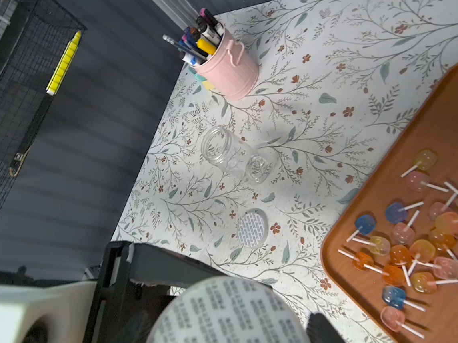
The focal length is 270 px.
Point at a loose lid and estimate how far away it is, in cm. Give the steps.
Pixel: (251, 227)
Edges: (251, 248), (253, 209)
Apparent span = sqrt((253 - 251)^2 + (248 - 209)^2) = 39 px
Real span ≈ 6.1 cm
Distance from the camera = focal length * real span / apparent span = 270 * 6.1 / 39 = 42.2 cm
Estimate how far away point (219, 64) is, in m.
0.491
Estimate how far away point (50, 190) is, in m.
0.649
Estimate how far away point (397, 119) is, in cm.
36.2
